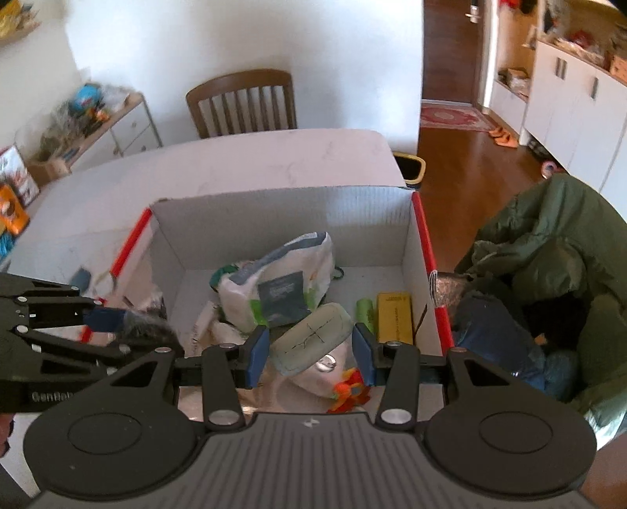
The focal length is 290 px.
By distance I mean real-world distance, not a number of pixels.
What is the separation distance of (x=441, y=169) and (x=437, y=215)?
18.96 inches

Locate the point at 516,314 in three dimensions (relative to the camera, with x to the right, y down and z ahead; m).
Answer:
(0.429, 0.111, 0.495)

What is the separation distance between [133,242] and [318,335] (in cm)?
22.2

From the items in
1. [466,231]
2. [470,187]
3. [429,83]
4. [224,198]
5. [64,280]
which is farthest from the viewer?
[429,83]

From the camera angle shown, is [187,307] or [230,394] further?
[187,307]

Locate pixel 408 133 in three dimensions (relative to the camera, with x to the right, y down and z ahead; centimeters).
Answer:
(46.3, -60.1, 123.7)

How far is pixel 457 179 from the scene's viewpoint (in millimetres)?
1637

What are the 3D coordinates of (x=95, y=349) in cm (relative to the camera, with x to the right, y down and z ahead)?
(-10.9, 4.5, 11.5)

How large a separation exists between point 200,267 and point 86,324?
201mm

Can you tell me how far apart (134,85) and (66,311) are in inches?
56.51

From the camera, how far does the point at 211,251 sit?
0.33 m

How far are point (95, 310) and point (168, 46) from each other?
4.343ft

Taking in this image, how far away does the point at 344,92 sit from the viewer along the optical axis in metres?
1.11

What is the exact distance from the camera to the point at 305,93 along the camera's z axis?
112.7cm

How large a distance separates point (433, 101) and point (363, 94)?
1868 mm

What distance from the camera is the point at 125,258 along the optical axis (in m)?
0.24

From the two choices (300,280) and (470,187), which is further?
(470,187)

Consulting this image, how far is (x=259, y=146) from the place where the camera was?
0.55 meters

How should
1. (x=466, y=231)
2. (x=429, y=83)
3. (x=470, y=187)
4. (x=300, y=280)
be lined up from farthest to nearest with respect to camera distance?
(x=429, y=83)
(x=470, y=187)
(x=466, y=231)
(x=300, y=280)

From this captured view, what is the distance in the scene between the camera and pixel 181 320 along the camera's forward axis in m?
0.31

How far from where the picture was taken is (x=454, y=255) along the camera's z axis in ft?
4.17

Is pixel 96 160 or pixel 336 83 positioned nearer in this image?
pixel 96 160

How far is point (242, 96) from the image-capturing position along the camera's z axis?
1.06m
